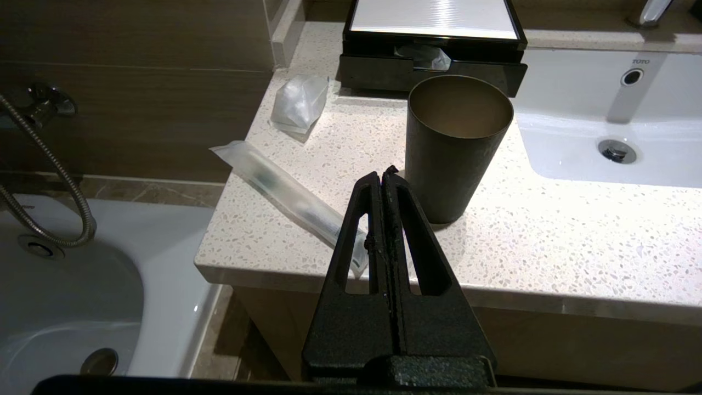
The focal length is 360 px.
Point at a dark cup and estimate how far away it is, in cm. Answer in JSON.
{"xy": [454, 142], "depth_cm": 24.0}
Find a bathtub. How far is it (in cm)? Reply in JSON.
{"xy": [82, 307], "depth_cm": 86.5}
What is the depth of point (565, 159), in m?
0.579
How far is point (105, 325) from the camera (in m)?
0.910
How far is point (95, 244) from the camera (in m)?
0.622
